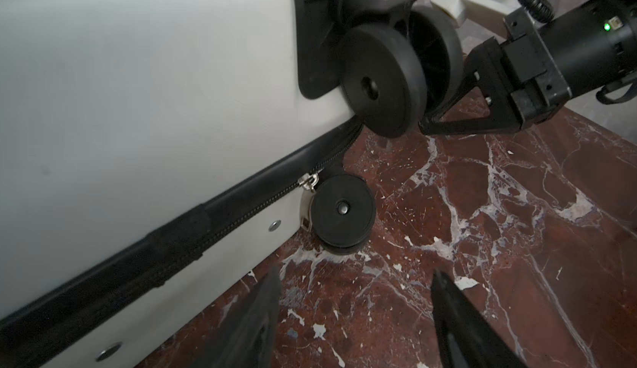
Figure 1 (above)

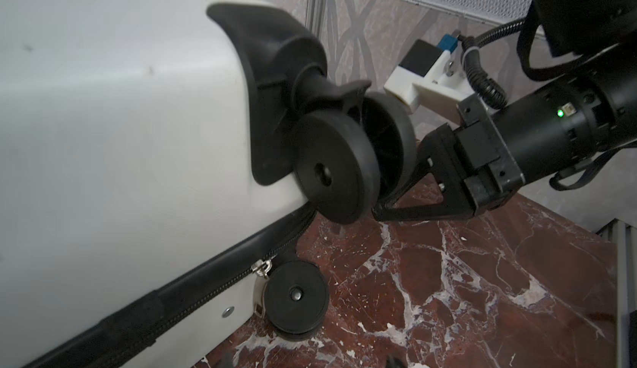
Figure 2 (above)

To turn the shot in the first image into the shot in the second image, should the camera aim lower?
No
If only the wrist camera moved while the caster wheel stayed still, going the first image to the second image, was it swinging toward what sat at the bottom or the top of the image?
The top
